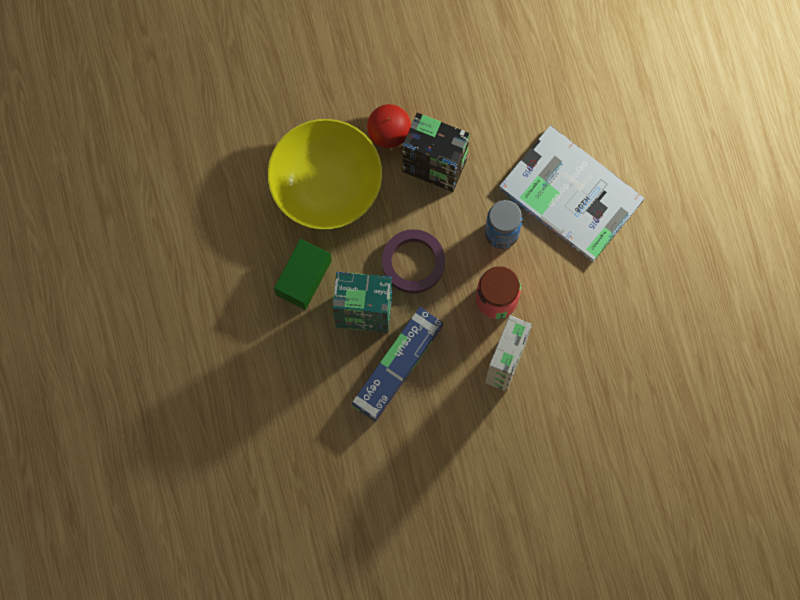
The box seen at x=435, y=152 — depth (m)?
3.25 metres.
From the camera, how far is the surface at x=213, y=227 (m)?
3.39 metres.
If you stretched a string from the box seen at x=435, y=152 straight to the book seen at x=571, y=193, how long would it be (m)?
0.28 metres.
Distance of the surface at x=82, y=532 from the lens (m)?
3.28 metres.
